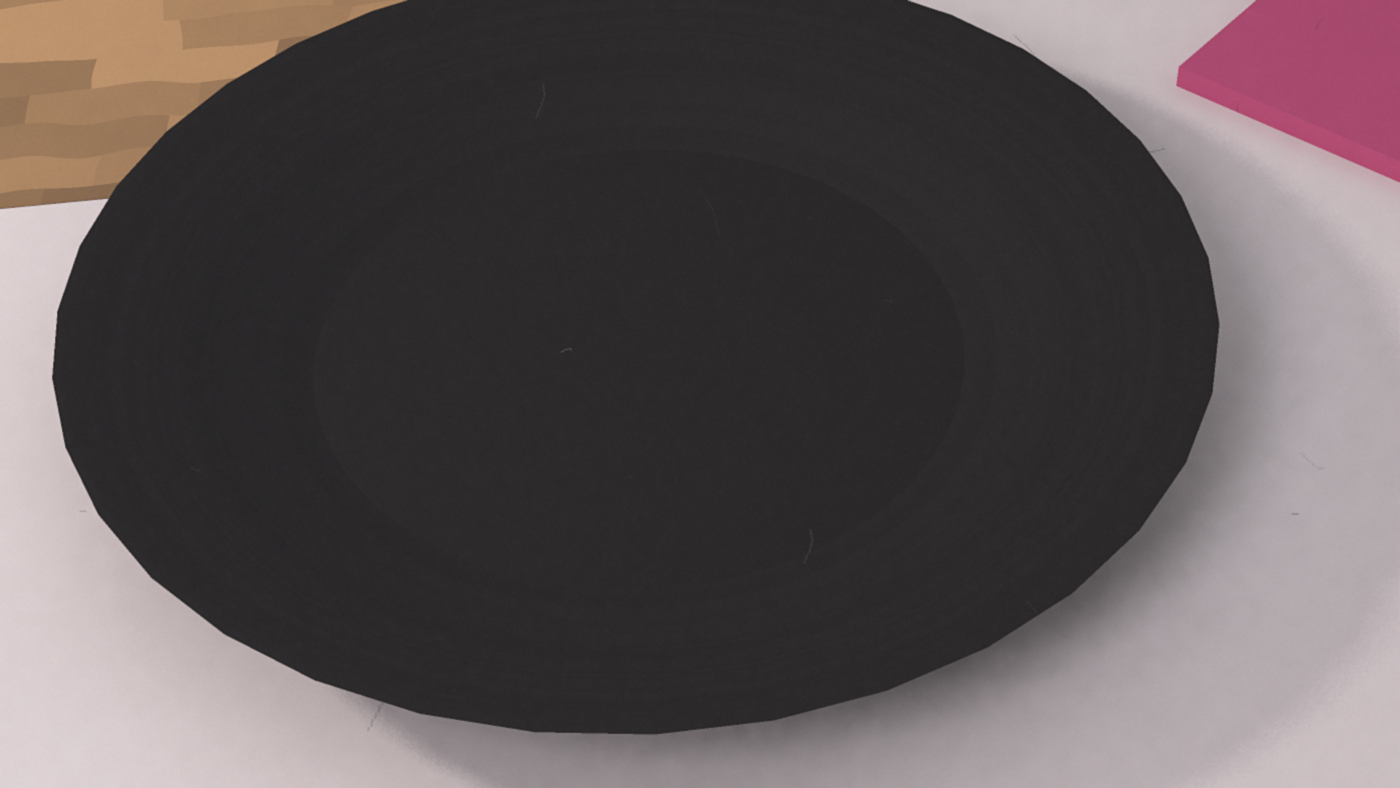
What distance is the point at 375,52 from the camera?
0.67m

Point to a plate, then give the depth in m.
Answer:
[635,355], 0.602 m

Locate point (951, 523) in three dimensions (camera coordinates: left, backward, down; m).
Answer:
(-0.055, -0.552, 0.028)

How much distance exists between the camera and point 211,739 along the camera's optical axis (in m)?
0.52

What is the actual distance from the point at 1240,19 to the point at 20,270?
0.33 m

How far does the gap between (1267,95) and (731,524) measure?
0.21 metres

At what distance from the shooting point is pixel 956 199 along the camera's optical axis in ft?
2.08

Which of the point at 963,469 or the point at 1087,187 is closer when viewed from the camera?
the point at 963,469

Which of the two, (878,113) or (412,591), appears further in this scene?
(878,113)

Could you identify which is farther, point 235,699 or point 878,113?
point 878,113

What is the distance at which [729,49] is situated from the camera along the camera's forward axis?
673 millimetres

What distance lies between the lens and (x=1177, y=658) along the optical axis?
535mm

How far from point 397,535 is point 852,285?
134 mm

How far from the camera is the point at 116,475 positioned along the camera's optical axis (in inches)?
21.62

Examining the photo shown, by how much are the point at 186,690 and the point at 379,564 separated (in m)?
0.05

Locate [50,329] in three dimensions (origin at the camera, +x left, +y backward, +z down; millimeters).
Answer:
(160, -619, -16)

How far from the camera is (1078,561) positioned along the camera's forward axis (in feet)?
1.72

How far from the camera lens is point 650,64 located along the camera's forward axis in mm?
673
